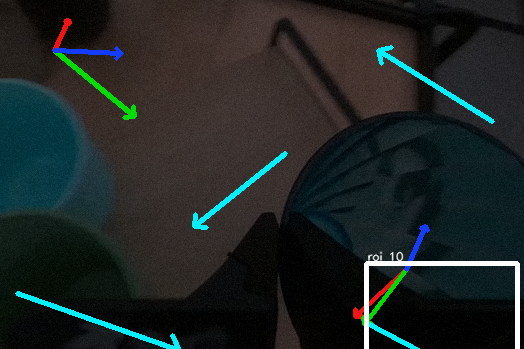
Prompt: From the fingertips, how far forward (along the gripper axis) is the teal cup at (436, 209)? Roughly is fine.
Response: 2 cm

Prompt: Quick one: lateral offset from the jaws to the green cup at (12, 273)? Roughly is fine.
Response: left: 12 cm

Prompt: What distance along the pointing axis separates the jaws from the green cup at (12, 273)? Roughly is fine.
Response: 4 cm

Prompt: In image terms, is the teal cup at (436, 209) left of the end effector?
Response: no

